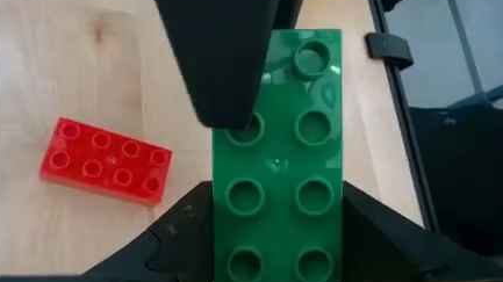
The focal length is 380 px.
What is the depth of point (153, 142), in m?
0.23
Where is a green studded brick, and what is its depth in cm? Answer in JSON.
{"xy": [278, 159], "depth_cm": 9.1}
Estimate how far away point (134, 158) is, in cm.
20.7
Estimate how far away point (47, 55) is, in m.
0.22
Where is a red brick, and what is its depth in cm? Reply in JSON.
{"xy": [106, 160], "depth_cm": 19.9}
